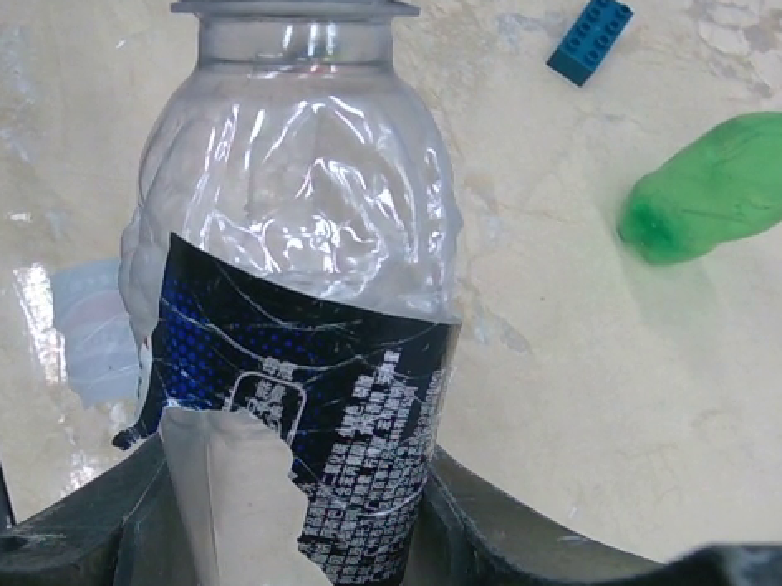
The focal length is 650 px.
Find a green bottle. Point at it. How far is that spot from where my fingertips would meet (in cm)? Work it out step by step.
Where the fingertips would meet: pixel (298, 424), depth ≈ 14.9 cm
Green bottle: pixel (749, 174), depth ≈ 34.7 cm
Ahead = object depth - fingertip depth = 34.7 - 14.9 = 19.8 cm
Right of the fingertips ≈ 24.1 cm
Down from the fingertips ≈ -11.0 cm
Distance = sqrt(ahead^2 + right^2 + down^2) = sqrt(19.8^2 + 24.1^2 + (-11.0)^2) = 33.1 cm
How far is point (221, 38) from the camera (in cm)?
7.7
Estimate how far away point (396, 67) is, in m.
0.462
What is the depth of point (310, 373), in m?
0.075
